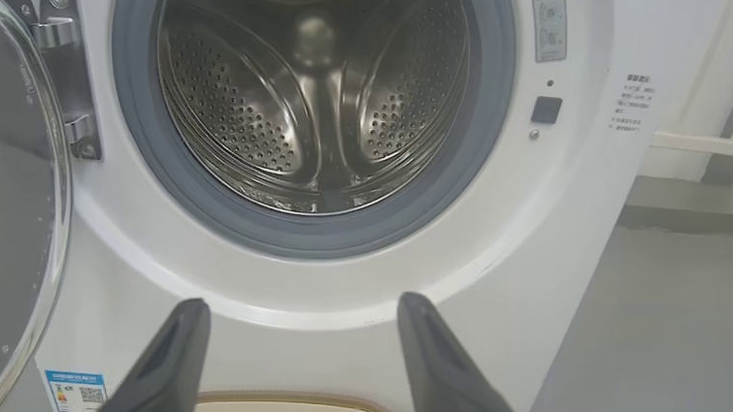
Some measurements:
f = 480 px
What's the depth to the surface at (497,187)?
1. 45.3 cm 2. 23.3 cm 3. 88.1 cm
1.
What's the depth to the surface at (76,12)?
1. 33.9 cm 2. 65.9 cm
1.
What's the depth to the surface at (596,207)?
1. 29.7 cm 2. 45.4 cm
2.
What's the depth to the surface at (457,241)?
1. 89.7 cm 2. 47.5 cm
2.
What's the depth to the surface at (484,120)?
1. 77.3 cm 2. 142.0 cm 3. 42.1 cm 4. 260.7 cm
3.
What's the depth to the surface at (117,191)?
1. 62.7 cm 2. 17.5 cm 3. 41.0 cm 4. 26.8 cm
3.
